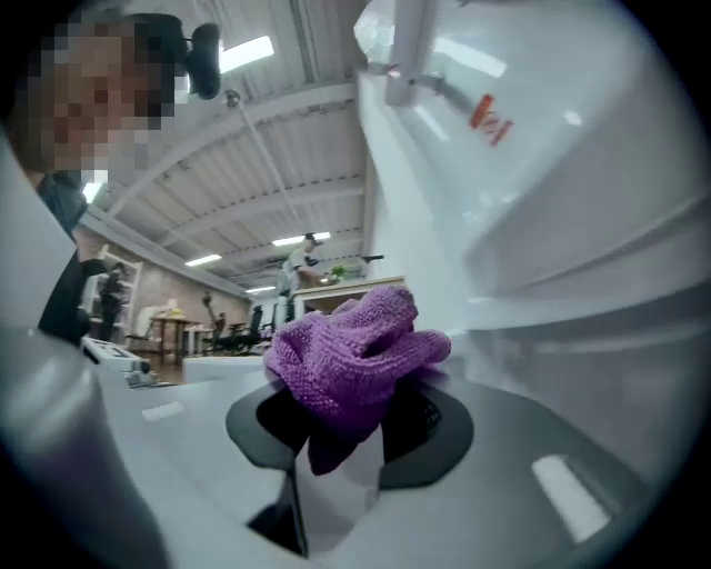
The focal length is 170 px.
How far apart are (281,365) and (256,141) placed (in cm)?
242.4

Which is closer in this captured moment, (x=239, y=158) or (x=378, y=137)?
(x=378, y=137)

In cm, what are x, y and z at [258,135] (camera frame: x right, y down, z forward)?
(-106.9, -161.6, 136.2)

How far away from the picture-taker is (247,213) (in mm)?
2288

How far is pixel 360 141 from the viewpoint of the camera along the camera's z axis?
1712 millimetres

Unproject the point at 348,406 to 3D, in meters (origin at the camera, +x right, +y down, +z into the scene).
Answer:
(-0.003, 0.058, 0.067)

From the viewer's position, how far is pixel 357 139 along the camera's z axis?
1.67 metres

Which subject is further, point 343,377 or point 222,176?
point 222,176

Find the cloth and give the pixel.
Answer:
(357,351)

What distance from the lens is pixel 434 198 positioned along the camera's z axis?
15.0 cm

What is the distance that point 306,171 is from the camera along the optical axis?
6.661ft

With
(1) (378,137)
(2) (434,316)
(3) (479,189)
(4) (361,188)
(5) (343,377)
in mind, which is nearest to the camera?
(5) (343,377)

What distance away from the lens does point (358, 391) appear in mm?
65

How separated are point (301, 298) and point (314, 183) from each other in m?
1.94

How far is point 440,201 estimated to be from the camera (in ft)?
0.48

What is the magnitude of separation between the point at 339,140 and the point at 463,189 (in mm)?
2230

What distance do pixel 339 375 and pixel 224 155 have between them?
2661mm

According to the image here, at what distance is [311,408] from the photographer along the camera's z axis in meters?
0.06
